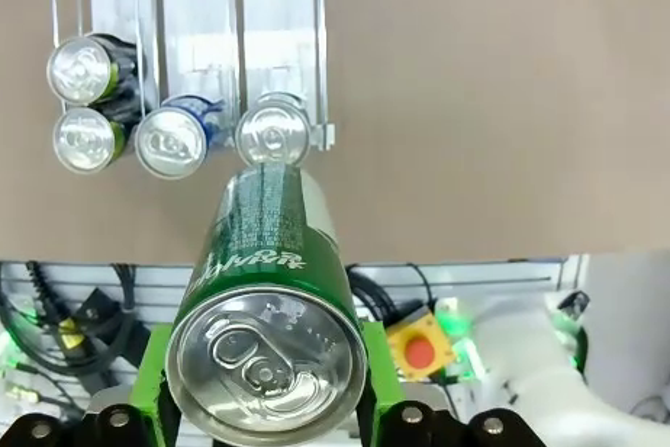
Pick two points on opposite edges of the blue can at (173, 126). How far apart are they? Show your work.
Physical span: about 4.9 cm
Edge pixels: (152, 110), (207, 153)
Span in the image = sqrt((207 - 152)^2 + (153 - 110)^2) = 70 px
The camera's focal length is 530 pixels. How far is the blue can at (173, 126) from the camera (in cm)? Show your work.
Distance from the camera = focal length * physical span / span in the image = 530 * 4.9 / 70 = 37.1 cm
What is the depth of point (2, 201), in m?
0.532
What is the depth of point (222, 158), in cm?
51.0
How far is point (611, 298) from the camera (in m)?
1.495
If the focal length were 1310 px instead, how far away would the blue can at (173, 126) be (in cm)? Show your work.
Distance from the camera = focal length * physical span / span in the image = 1310 * 4.9 / 70 = 91.7 cm
